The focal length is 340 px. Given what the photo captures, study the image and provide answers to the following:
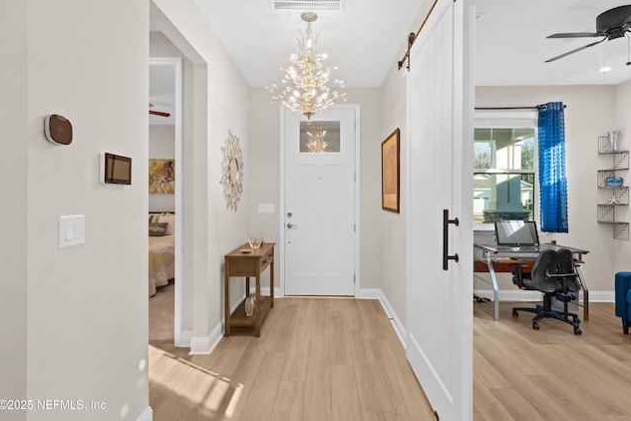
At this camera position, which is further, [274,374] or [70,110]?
[274,374]

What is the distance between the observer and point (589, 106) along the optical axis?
4465 millimetres

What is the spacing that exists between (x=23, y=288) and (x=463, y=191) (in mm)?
1749

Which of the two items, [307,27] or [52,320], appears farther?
[307,27]

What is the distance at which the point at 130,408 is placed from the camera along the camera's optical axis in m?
1.72

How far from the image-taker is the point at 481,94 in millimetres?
4534

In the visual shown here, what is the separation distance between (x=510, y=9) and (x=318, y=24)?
1.57 meters

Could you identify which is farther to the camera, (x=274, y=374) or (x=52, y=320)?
(x=274, y=374)

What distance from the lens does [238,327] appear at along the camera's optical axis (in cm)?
342

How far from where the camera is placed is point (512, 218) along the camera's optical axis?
455 centimetres

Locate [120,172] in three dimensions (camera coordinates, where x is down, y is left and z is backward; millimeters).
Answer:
(-177, 903, -1580)

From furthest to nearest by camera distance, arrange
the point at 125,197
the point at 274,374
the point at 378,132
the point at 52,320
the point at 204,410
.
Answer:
the point at 378,132 > the point at 274,374 > the point at 204,410 > the point at 125,197 > the point at 52,320

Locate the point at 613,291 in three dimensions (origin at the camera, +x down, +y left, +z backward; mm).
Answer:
(1064, -3903, -4461)

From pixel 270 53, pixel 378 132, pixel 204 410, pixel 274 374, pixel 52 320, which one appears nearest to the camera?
pixel 52 320

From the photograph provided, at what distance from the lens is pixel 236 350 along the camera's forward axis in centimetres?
290

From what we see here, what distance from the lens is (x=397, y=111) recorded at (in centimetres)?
339

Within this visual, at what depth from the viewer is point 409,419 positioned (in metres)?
1.95

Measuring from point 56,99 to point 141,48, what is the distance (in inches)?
29.8

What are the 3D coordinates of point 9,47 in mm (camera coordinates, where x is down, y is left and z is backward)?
(-504, 946, -1058)

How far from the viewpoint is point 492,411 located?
81.4 inches

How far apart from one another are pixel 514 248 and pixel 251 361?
10.4 feet

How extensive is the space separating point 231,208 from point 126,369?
82.6 inches

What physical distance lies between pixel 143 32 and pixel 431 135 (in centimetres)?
174
